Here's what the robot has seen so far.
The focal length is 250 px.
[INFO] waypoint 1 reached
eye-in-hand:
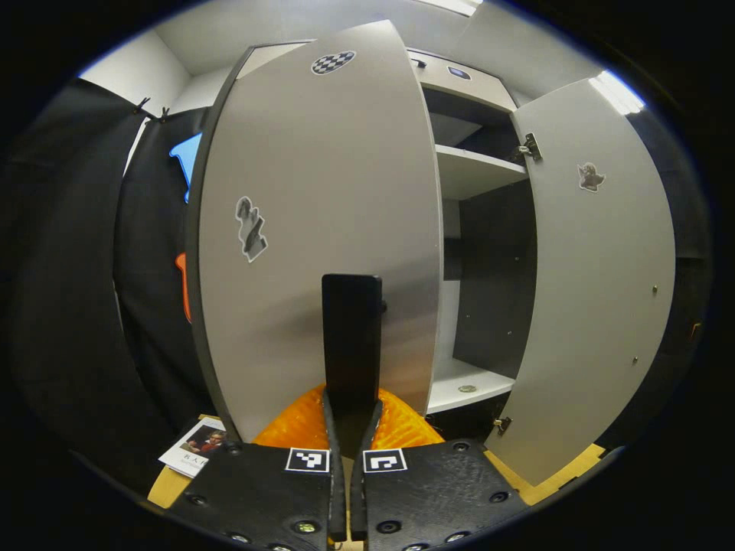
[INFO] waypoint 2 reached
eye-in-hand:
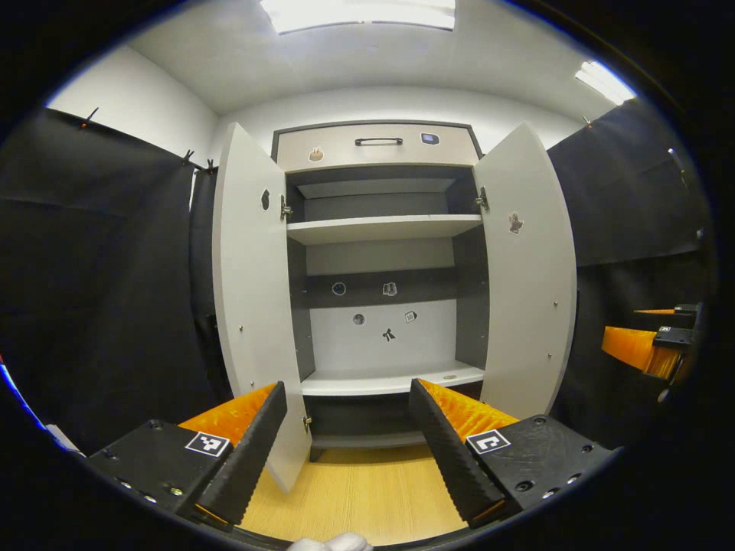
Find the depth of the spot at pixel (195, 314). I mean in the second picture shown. 828 millimetres
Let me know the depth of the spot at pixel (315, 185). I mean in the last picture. 544 millimetres
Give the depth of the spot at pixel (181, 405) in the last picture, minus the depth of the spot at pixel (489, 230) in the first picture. 207 millimetres
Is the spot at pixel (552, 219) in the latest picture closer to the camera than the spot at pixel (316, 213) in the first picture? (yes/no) no
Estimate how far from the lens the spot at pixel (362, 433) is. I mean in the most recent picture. 550 millimetres
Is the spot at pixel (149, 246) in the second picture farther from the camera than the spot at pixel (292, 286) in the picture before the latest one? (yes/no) yes
